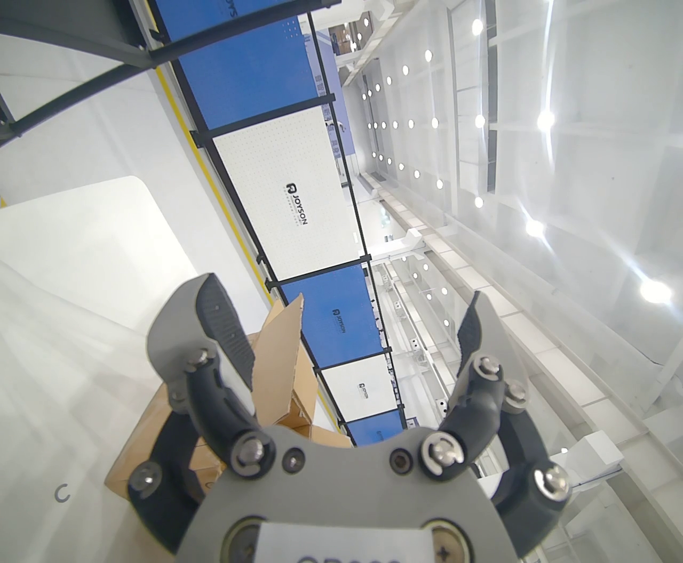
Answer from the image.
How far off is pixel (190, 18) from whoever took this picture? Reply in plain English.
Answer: Maybe 5.3 feet.
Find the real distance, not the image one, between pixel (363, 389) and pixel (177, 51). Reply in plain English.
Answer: Somewhere around 13.5 feet.
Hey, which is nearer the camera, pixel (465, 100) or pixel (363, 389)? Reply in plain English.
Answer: Pixel (363, 389) is closest.
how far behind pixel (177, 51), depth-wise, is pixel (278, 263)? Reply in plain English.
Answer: It's 7.5 feet deeper.
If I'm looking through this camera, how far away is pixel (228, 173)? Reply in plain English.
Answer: I'd estimate 7.1 feet.
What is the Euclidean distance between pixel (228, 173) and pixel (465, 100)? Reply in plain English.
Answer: That's roughly 32.1 feet.
